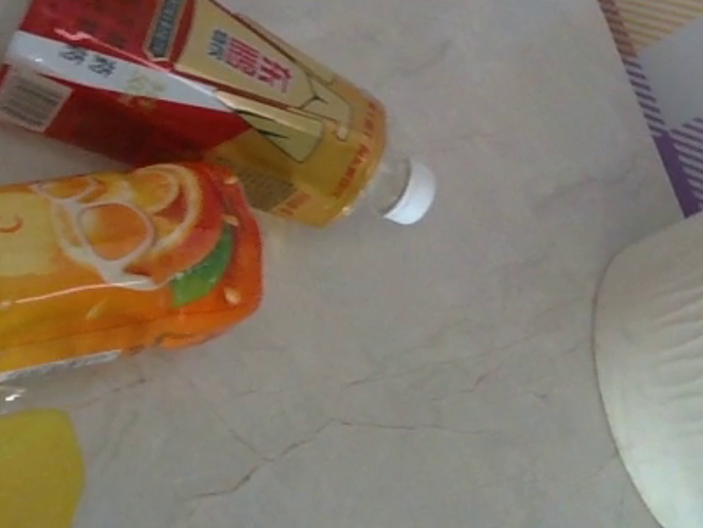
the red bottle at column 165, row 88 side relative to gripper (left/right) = left
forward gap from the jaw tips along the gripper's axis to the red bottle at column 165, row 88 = 6.0 in
